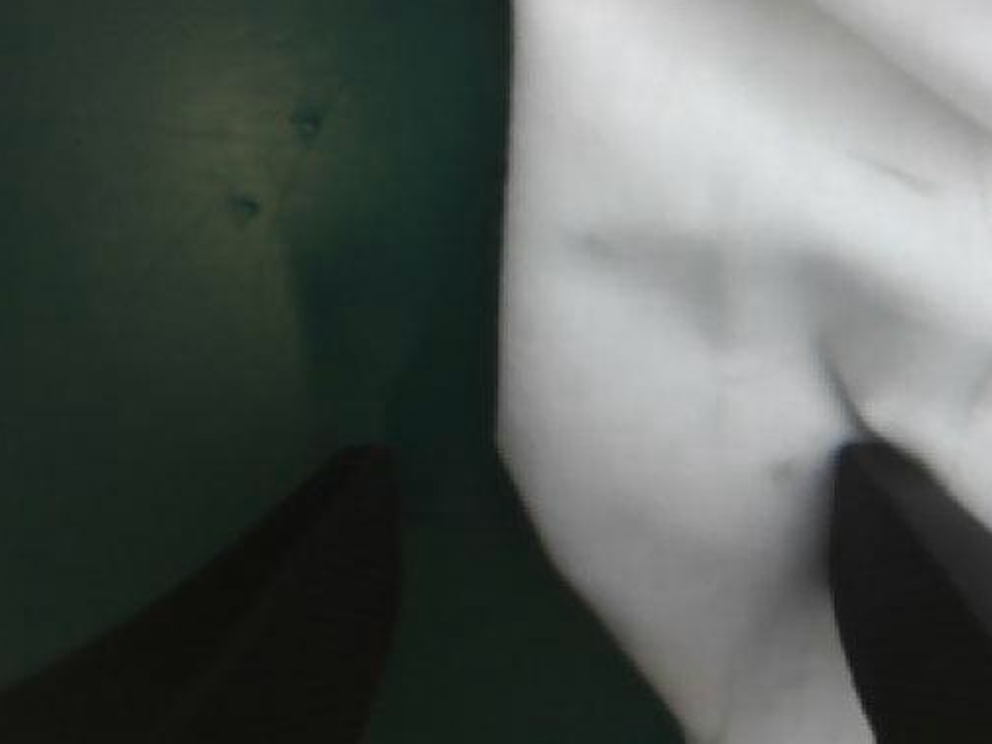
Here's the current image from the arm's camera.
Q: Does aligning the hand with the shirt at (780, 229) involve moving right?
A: Yes.
